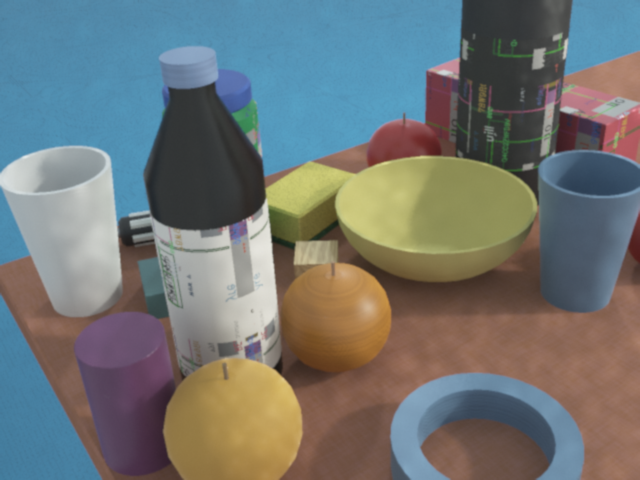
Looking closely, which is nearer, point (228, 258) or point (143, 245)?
point (228, 258)

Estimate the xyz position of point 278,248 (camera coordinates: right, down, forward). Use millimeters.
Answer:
(-35, 7, 662)

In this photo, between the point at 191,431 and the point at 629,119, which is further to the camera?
the point at 629,119

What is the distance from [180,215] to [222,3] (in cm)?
356.1

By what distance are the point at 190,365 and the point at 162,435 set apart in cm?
5.7

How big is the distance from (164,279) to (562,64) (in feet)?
1.24

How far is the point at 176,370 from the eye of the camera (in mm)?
535

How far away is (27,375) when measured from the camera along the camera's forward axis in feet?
4.99

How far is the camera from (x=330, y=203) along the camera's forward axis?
667 millimetres

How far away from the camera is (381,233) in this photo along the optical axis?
659mm

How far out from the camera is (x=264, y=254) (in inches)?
18.41

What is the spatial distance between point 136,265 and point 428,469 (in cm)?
32.9

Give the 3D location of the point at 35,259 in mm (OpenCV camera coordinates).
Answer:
(-207, 14, 569)

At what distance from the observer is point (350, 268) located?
1.680 ft

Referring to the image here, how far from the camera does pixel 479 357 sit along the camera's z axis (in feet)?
1.74

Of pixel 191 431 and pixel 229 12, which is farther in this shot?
pixel 229 12

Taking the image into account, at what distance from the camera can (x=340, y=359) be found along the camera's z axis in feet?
1.62
